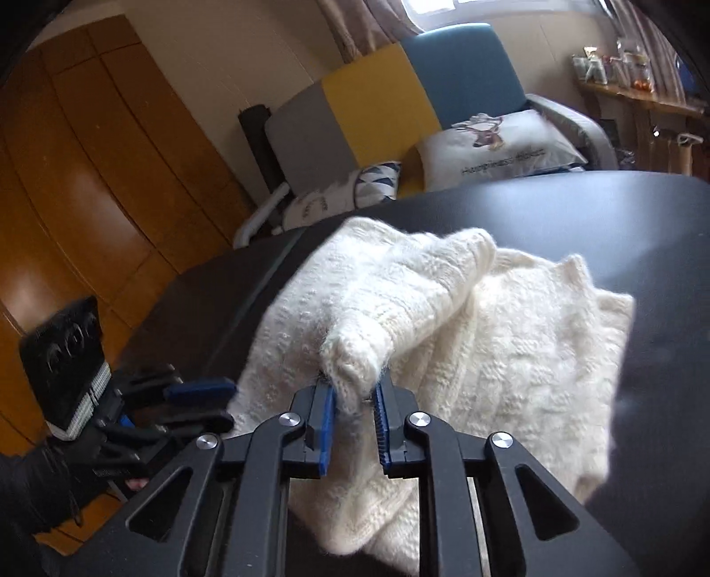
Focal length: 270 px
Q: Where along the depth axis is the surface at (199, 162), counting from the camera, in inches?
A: I'd estimate 53.6 in.
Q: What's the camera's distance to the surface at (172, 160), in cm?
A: It's roughly 120.4 cm from the lens.
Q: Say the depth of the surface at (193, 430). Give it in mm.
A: Roughly 142 mm from the viewpoint.
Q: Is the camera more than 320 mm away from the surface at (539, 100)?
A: Yes.
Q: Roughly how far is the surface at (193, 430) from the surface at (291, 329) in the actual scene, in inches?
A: My estimate is 4.2 in.
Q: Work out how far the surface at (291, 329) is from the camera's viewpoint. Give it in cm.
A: 20.8 cm.
